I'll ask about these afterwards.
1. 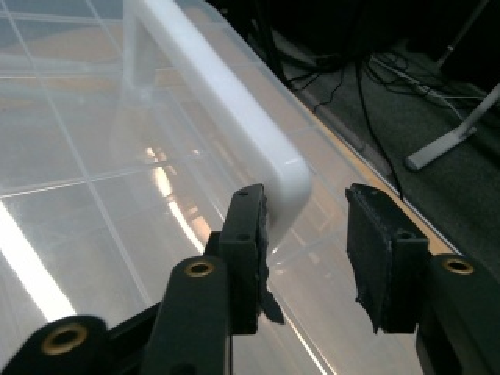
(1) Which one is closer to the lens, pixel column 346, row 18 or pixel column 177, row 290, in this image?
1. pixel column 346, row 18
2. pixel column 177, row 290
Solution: 2
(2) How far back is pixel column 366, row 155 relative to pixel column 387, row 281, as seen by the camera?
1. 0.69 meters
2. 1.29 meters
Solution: 2
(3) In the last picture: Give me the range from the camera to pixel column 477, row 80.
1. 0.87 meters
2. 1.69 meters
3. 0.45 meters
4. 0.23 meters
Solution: 2
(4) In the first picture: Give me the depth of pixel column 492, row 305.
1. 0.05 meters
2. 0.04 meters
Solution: 1
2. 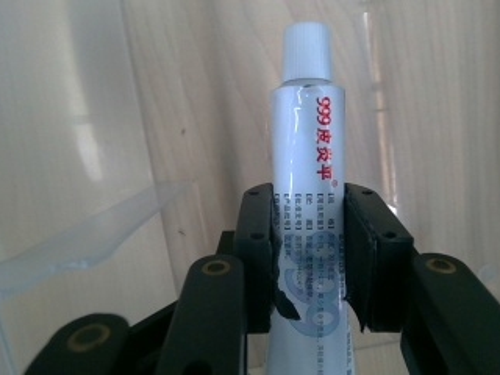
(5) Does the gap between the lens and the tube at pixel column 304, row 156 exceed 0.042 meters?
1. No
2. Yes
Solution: 2
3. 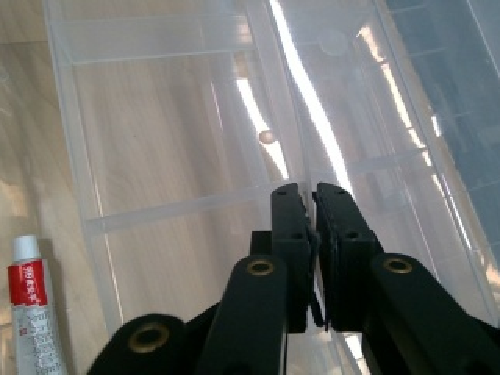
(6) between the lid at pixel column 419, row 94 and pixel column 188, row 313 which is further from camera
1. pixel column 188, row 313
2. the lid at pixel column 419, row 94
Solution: 2
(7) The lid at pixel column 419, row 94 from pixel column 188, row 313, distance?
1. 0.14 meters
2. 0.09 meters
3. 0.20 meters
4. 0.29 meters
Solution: 4
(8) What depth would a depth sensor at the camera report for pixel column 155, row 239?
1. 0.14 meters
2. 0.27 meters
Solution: 2
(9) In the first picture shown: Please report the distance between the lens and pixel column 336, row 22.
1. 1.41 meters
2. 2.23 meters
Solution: 1
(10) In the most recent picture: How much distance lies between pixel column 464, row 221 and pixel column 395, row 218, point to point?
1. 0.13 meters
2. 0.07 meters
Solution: 2
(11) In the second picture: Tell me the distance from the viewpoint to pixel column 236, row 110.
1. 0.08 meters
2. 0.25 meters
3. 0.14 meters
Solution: 3
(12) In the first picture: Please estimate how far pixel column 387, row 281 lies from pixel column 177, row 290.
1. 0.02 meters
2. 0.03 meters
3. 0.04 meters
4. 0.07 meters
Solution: 3
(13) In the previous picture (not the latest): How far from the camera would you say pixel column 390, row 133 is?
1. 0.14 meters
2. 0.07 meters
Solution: 1
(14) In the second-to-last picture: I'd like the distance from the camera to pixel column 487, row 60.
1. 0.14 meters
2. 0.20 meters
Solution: 1
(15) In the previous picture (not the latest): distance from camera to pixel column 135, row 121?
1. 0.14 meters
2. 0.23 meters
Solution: 1
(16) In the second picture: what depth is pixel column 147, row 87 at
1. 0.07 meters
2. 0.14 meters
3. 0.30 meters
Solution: 2
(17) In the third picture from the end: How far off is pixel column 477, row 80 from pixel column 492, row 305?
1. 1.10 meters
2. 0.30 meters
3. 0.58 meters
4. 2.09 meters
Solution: 4
